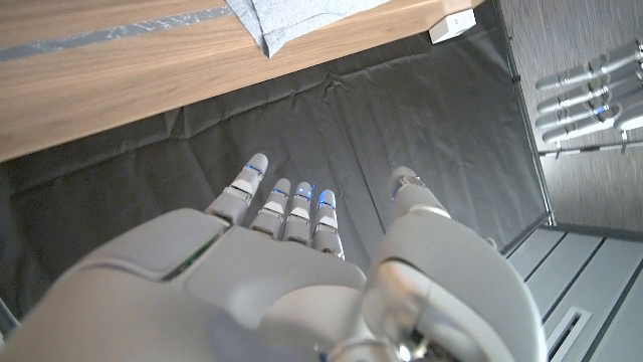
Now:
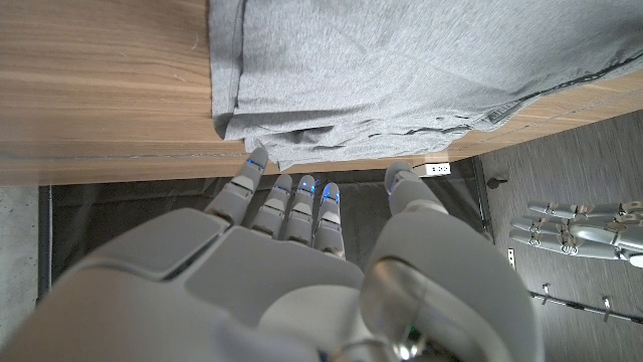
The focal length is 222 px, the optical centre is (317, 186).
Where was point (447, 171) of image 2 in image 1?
[471, 21]
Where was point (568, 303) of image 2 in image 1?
[582, 149]
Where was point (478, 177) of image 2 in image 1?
[501, 24]
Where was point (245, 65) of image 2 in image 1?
out of view
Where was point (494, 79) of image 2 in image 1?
out of view
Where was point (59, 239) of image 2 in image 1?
out of view
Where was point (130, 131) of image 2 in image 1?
out of view
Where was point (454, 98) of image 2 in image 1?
out of view
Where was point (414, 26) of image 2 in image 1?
out of view
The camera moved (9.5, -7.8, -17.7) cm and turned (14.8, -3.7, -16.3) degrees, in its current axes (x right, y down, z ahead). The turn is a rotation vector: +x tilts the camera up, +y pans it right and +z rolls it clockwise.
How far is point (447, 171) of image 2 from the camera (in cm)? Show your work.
Match in image 1: (471, 21)
Lens distortion: small, but non-square pixels can throw off triangulation
Depth by eye ≈ 100.3 cm
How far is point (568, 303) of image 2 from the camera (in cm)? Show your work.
Match in image 1: (582, 149)
Lens distortion: small, but non-square pixels can throw off triangulation
Depth by eye ≈ 141.3 cm
